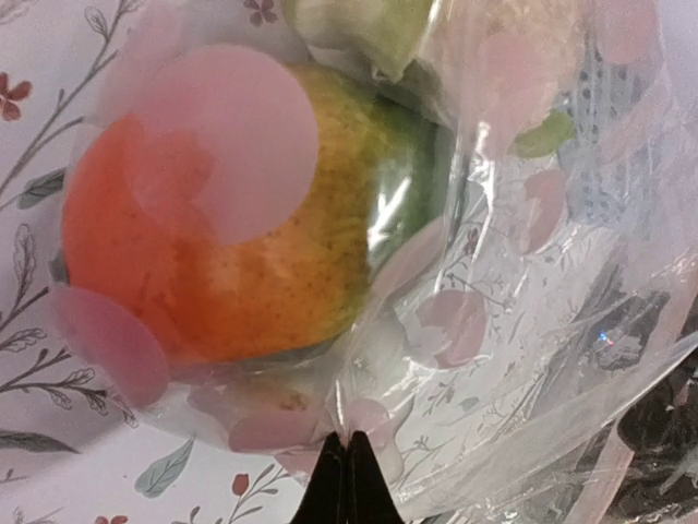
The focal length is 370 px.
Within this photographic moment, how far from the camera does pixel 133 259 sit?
0.084 m

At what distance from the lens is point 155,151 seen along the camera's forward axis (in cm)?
8.2

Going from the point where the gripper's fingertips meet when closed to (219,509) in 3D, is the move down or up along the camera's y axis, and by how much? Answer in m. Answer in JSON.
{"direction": "down", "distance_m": 0.047}

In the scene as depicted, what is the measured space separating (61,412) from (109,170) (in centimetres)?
7.1

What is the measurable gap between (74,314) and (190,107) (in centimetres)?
6.4

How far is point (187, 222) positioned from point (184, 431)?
7.2 centimetres

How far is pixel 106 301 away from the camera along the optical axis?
85 mm

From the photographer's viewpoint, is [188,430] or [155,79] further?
[188,430]

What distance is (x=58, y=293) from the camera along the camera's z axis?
79 mm

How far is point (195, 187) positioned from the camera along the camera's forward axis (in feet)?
0.279

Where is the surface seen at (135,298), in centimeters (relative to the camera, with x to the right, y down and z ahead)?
(-5.5, 1.1, 8.7)

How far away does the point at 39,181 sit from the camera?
73 mm

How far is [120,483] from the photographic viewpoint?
92mm

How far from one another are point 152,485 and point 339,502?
81mm

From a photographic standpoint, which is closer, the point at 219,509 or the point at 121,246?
the point at 121,246

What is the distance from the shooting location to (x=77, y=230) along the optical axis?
7.9cm

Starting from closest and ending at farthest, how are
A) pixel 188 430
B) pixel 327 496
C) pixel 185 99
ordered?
pixel 327 496
pixel 185 99
pixel 188 430

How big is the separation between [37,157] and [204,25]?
0.202ft

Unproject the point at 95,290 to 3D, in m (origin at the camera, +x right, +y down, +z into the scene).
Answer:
(-0.066, 0.009, 0.083)

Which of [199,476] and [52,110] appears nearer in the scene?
[52,110]

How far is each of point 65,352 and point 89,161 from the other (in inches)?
2.08

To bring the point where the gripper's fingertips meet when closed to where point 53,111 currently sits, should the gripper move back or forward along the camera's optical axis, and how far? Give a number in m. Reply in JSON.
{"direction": "back", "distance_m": 0.021}

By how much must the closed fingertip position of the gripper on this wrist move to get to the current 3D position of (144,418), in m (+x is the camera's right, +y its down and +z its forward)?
(-0.064, -0.001, 0.005)

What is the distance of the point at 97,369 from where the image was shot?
88mm

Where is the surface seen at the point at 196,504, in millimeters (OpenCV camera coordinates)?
(-56, 94, 111)

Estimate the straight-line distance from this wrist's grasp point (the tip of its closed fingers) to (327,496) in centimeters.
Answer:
3.0

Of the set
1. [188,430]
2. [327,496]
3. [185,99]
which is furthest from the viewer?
[188,430]
